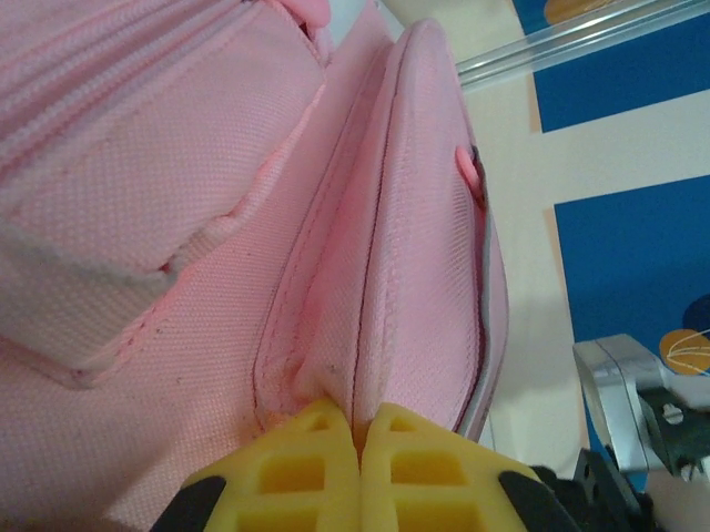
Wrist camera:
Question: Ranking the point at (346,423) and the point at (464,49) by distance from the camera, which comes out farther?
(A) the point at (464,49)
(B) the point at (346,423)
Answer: (A)

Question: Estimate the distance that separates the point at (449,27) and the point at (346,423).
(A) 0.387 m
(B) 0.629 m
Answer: (B)

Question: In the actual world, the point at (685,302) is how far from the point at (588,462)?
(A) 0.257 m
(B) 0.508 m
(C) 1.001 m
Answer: (B)

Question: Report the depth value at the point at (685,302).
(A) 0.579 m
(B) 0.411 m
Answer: (A)

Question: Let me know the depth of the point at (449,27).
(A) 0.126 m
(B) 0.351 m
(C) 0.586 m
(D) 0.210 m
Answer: (C)

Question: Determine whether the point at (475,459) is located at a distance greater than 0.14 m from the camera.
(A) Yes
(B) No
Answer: (B)

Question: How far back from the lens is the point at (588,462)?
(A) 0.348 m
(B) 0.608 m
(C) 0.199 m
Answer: (C)

